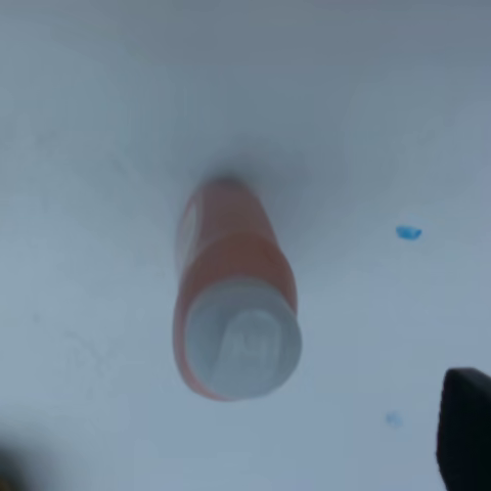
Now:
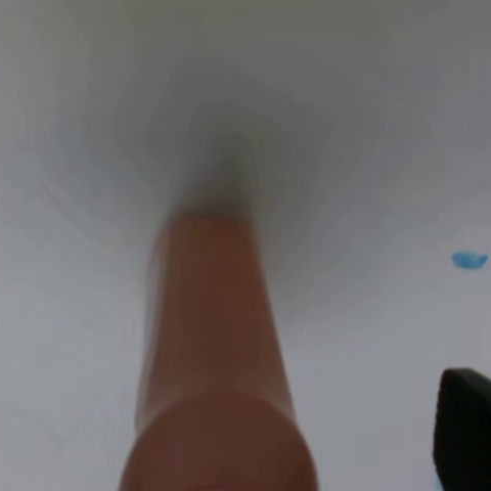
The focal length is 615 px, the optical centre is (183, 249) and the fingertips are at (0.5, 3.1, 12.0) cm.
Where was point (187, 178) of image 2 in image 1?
[213, 161]
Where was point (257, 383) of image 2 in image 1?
[262, 233]
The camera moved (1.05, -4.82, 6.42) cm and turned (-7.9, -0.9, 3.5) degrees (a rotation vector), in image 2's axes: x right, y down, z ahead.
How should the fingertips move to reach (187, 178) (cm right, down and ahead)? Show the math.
In image 1: (213, 161)
Lens distortion: small
With the camera's turn undone = (213, 161) rotated by (7.9, 0.9, -3.5) degrees = (216, 70)
Shift in y = 70 - 178 = -108 px
Pixels from centre = 70 - 249 = -179 px
Depth = (focal length · move down - pixels from centre · move ahead) / shift = (615 · (-4.82) - (-179) · 6.42) / (-108) = (-2964.3 - (-1149.18)) / (-108) = -1815.12 / (-108) = 16.8 cm
Right of the camera = (x - centre x) · depth / focal length = (187 - 183) · 16.8 / 615 = 0.1 cm
Down from the camera = (y - centre y) · depth / focal length = (178 - 249) · 16.8 / 615 = -1.9 cm
From the fingertips = (right, down, depth) - fingertips = (0.1, -1.9, 16.8) - (0.5, 3.1, 12.0) = (-0.4, -5.0, 4.8) cm
If I closed now, would that point be between the fingertips? no
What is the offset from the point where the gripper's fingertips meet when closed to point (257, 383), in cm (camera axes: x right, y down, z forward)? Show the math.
In image 1: (262, 233)
Lens distortion: small
With the camera's turn undone = (262, 233) rotated by (7.9, 0.9, -3.5) degrees = (269, 142)
Shift in y = 142 - 383 = -241 px
Pixels from centre = 142 - 249 = -107 px
Depth = (focal length · move down - pixels from centre · move ahead) / shift = (615 · (-4.82) - (-107) · 6.42) / (-241) = (-2964.3 - (-686.94)) / (-241) = -2277.36 / (-241) = 9.4 cm
Right of the camera = (x - centre x) · depth / focal length = (257 - 183) · 9.4 / 615 = 1.1 cm
Down from the camera = (y - centre y) · depth / focal length = (383 - 249) · 9.4 / 615 = 2.0 cm
From the fingertips = (right, down, depth) - fingertips = (1.1, 2.0, 9.4) - (0.5, 3.1, 12.0) = (0.6, -1.1, -2.6) cm
If I closed now, would that point be between the fingertips? no
